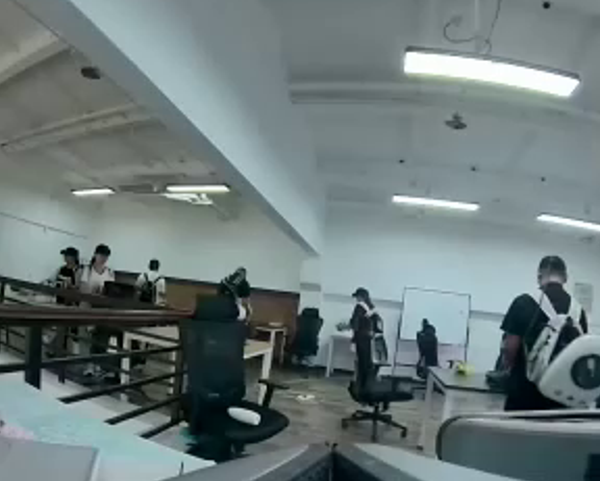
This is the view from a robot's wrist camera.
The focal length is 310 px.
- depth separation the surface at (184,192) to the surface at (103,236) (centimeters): 103
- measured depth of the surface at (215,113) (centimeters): 216
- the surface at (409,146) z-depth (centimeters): 425
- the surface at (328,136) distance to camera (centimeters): 438
